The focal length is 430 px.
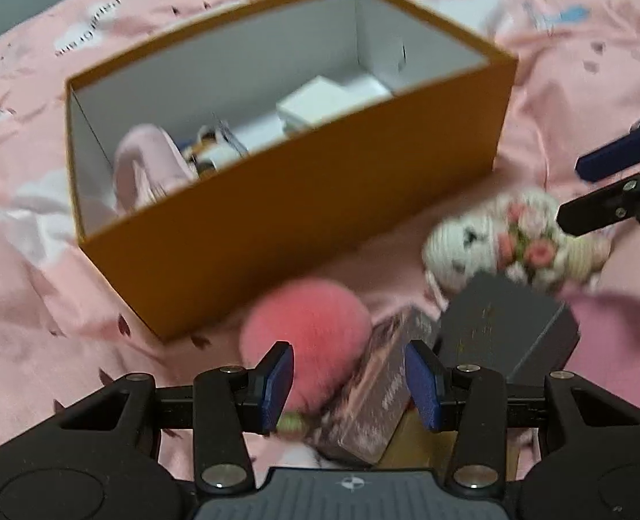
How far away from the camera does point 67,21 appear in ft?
2.145

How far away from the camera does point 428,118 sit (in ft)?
0.798

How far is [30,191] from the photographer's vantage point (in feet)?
1.017

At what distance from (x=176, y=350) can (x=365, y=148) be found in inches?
6.78

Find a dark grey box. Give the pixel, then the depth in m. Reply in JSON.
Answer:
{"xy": [510, 325], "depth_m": 0.210}

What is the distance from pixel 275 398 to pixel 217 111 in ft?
1.170

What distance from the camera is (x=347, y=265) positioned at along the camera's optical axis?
0.297 metres

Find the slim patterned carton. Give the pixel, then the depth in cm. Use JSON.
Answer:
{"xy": [378, 383], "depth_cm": 20.0}

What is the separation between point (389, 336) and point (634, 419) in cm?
16.0

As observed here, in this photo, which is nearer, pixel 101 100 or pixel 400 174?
pixel 400 174

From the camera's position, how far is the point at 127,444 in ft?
0.215

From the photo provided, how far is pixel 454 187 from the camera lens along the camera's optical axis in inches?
12.38

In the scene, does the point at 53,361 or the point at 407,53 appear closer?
the point at 53,361

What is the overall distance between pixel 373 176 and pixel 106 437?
0.721ft

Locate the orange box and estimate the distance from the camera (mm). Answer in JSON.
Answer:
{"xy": [304, 211], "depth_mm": 247}

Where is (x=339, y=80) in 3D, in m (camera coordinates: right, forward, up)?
(0.019, 0.426, 0.190)

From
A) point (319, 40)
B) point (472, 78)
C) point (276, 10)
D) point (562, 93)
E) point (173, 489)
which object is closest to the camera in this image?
point (173, 489)

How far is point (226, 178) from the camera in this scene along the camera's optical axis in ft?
0.663

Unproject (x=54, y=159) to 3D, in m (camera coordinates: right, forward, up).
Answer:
(-0.249, 0.335, 0.090)

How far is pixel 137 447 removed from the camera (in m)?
0.068

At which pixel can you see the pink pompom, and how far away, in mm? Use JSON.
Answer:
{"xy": [304, 325], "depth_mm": 234}

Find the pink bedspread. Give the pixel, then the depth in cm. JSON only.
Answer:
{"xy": [6, 280], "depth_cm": 21.0}
